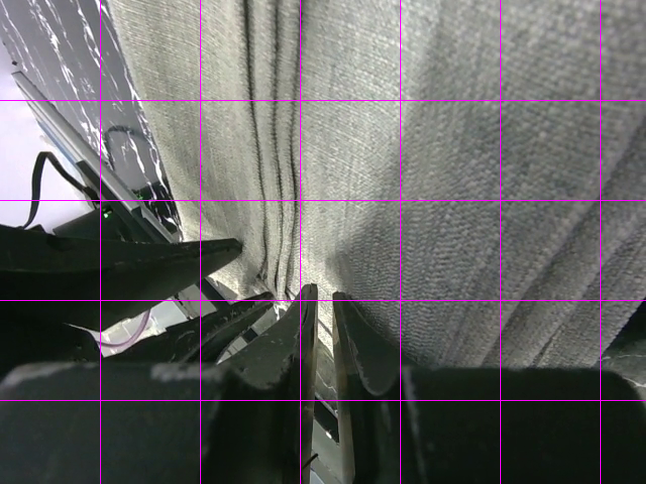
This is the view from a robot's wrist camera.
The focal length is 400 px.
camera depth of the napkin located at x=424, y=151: 0.08 m
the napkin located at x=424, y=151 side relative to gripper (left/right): Right
